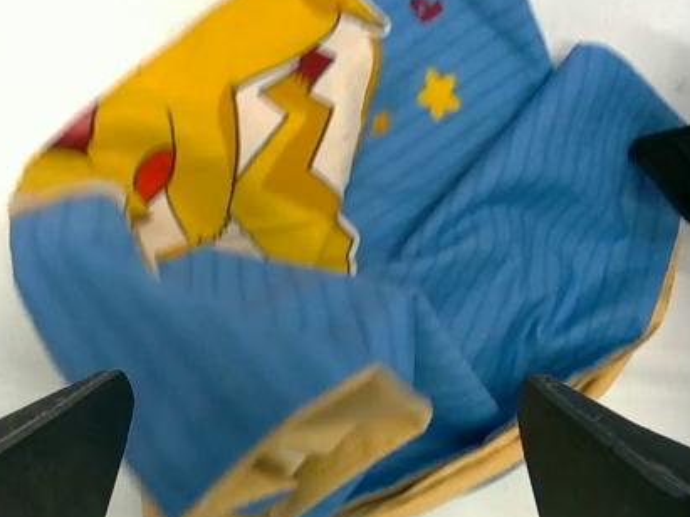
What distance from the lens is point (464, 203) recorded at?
0.37 metres

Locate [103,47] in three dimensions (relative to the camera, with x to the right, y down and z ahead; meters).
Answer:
(-0.111, -0.096, 0.309)

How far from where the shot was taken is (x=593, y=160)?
403 mm

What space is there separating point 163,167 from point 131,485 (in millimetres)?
158

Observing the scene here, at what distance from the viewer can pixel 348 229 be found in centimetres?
35.1

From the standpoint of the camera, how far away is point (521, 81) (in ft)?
1.27

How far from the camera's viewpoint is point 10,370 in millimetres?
298

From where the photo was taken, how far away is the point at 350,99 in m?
0.35

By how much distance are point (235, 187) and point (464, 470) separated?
0.19 m

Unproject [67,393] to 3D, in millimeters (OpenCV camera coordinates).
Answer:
(-53, 26, 124)

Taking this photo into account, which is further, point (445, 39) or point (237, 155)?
point (445, 39)

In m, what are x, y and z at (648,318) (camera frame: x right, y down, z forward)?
(0.195, 0.038, 0.416)

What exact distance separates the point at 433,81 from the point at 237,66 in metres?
0.11

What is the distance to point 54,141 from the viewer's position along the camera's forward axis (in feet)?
0.99

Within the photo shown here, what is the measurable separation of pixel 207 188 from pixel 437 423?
0.17m

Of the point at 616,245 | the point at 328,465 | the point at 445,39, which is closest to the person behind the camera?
the point at 328,465

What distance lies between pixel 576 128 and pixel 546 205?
51mm

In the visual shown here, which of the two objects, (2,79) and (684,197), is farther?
(684,197)

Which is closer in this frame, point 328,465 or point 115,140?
point 328,465

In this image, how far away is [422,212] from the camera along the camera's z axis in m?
0.37

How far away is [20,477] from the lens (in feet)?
0.32

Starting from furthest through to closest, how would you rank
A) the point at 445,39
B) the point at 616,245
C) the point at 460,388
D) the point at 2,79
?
the point at 616,245
the point at 445,39
the point at 460,388
the point at 2,79

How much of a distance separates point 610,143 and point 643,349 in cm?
13.8
